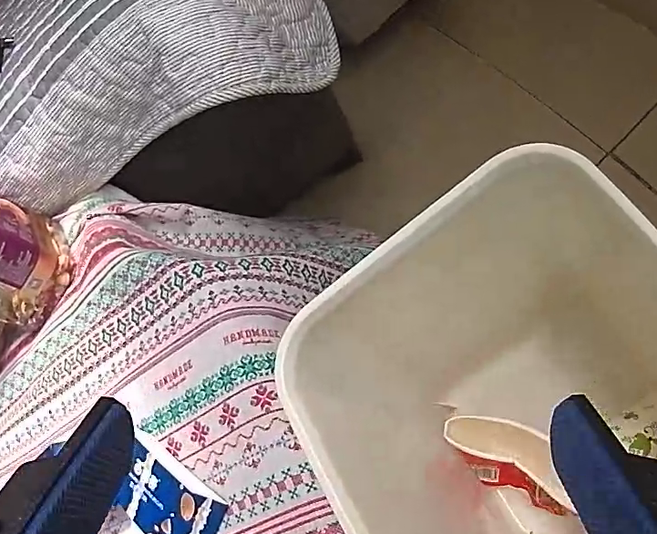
Depth estimate for point (85, 148), please. Tell me briefly. Answer: Point (85, 148) is at a depth of 48.3 cm.
distance camera point (25, 81)
Answer in a sentence. Answer: As far as I can tell, point (25, 81) is 44.9 cm from the camera.
how far between point (25, 81) and point (458, 375)
Answer in a sentence. Answer: The actual distance between point (25, 81) and point (458, 375) is close to 48.3 cm.
Let me know whether point (5, 516) is farther from the camera than 3 cm. Answer: yes
Is point (26, 36) more in the foreground than point (343, 285)? Answer: no
Tell me if point (344, 428) is nearer to the camera than 50 cm. Answer: yes
I need to know: is point (458, 375) over 80 cm from the camera? Answer: no
